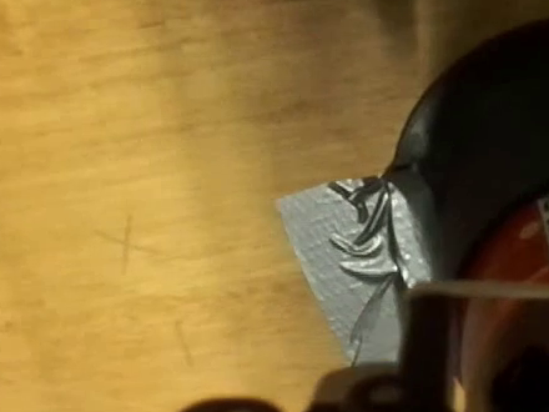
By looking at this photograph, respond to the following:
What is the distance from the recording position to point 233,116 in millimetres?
260

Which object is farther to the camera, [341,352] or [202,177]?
[341,352]

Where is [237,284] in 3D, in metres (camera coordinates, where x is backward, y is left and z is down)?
(-0.286, 0.010, 0.023)

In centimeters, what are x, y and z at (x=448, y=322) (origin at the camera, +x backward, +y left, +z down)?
(-14.0, -2.7, 1.8)

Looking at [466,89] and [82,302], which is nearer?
[466,89]

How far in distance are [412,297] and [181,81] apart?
0.124 metres

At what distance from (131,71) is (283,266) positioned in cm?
7.1

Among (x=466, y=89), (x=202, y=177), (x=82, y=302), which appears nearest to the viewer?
(x=466, y=89)

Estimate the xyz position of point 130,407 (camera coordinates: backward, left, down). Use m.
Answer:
(-0.312, 0.044, 0.064)

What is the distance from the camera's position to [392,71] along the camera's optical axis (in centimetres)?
24.8

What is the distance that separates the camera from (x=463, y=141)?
8.87 inches

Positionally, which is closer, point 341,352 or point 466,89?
point 466,89

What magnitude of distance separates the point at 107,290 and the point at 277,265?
0.167 feet

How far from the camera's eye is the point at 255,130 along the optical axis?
0.261m

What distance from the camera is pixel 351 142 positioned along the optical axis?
0.852 ft

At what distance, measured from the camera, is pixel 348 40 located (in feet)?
0.806

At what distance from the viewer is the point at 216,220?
0.277m

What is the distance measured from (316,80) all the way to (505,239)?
0.090 metres

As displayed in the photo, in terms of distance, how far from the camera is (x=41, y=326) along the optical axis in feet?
0.986

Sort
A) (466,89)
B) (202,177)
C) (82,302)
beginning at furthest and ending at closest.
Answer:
(82,302), (202,177), (466,89)

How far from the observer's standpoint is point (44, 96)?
264 mm

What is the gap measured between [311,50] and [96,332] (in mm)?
114
